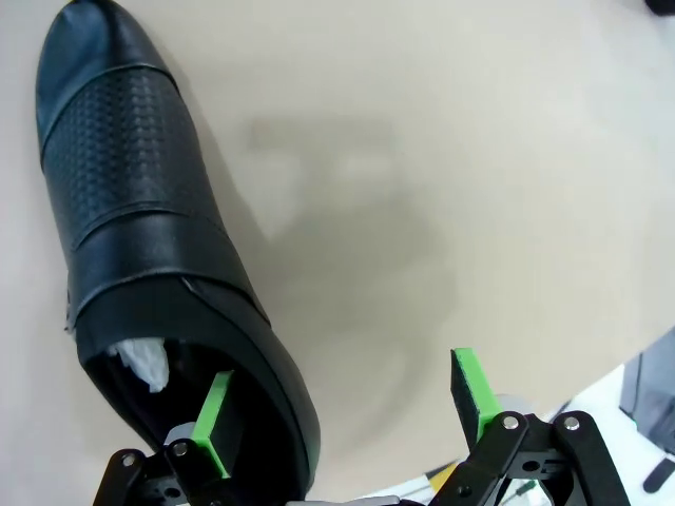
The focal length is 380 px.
The glossy black leather dress shoe near (138, 210) appears at a camera distance of 4.7 in.
Point (518, 348) appears at a camera distance of 9.9 in.
Point (208, 105) appears at a camera distance of 7.1 in.
Point (254, 147) appears at a camera distance of 7.5 in.
Point (611, 390) appears at a camera distance of 18.1 in.
